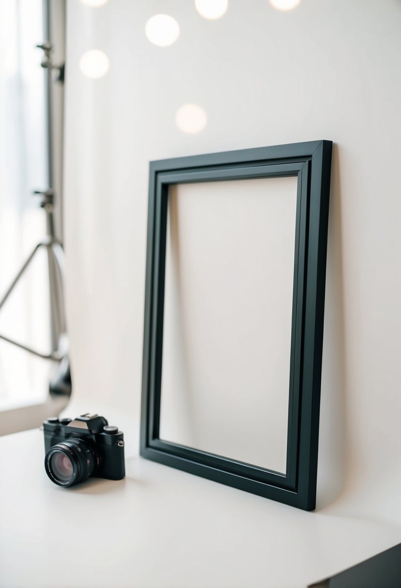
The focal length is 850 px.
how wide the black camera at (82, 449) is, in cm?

Approximately 12 cm.

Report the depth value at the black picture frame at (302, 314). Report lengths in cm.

Approximately 121 cm.

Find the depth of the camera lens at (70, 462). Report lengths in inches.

Approximately 50 in.

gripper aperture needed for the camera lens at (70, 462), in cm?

Approximately 7 cm.

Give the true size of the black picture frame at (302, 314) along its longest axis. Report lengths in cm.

Approximately 49 cm.

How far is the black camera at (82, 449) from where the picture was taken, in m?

Approximately 1.27 m.

